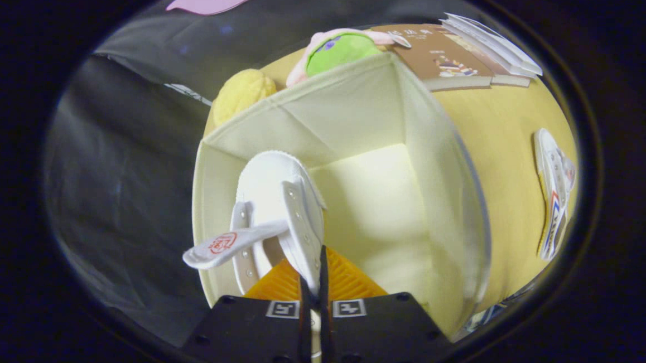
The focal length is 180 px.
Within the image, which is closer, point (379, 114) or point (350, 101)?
point (350, 101)

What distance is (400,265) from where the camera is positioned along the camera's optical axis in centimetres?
21.0

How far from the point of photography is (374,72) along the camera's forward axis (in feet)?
0.34

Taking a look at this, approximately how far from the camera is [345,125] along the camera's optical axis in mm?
173

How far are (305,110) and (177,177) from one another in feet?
1.90

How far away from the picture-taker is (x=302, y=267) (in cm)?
10.1

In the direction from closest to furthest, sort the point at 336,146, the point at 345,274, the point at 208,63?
the point at 345,274 < the point at 336,146 < the point at 208,63

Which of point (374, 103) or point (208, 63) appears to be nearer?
point (374, 103)

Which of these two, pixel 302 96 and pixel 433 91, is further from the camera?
pixel 433 91

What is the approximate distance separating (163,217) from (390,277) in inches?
24.02

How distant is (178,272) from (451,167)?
675mm

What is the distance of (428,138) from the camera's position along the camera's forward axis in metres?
0.11

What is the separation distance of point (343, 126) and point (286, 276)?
0.16 m

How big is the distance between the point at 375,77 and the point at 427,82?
0.18 m

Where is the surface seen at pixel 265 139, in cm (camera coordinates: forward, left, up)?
(17.7, 5.8, 4.9)

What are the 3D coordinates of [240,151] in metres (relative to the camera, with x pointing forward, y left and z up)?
(0.191, 0.094, 0.039)

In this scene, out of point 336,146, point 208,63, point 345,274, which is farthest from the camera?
point 208,63

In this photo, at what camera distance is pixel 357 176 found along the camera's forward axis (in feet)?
0.83

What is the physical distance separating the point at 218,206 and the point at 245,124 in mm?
98

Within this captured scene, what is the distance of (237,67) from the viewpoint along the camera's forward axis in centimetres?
50.7

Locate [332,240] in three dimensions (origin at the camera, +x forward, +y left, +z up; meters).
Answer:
(0.256, -0.014, -0.098)

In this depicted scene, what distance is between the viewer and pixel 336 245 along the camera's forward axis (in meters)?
0.25

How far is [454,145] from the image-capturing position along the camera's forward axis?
2.83 inches
